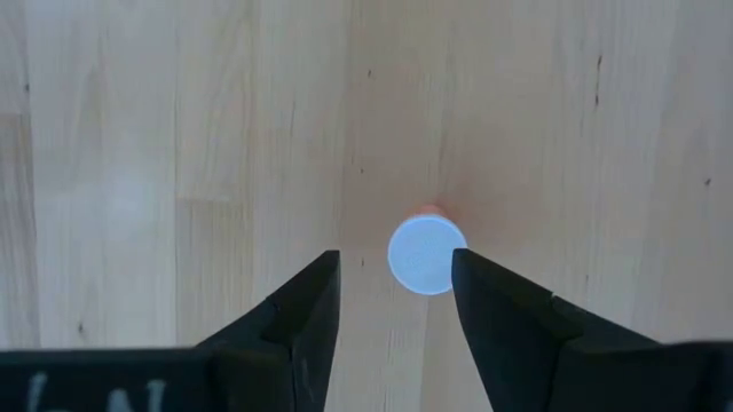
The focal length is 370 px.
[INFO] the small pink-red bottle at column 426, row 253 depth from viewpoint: 12.2 centimetres
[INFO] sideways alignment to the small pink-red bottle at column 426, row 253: Right by 1.0 centimetres
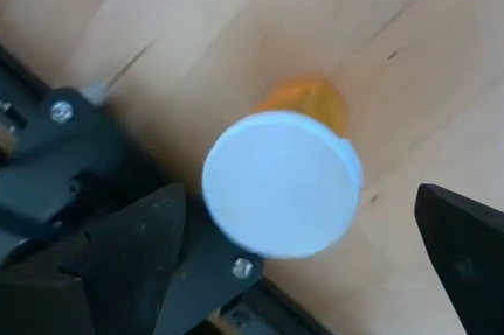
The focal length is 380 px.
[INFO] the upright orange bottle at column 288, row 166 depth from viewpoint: 10.8 centimetres
